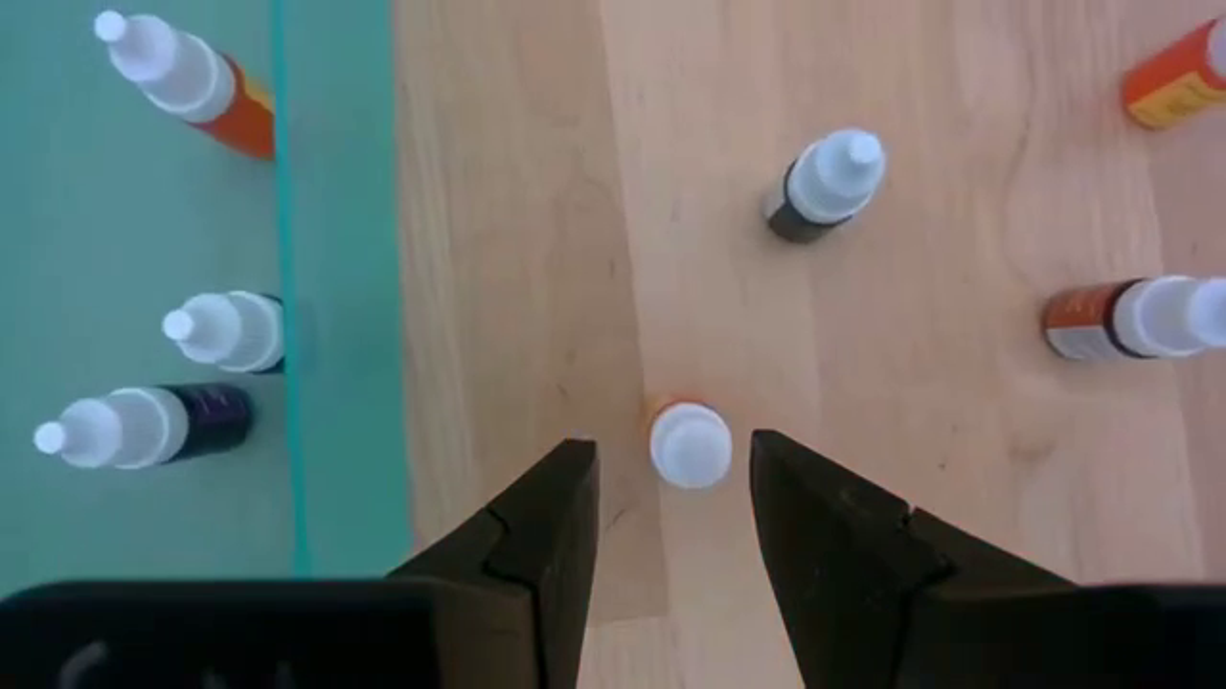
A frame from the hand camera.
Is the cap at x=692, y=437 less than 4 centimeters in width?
yes
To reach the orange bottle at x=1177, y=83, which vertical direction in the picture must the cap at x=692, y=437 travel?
up
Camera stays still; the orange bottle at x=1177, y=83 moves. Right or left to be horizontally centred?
left
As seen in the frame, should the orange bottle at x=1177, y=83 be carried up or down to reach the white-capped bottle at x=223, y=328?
down
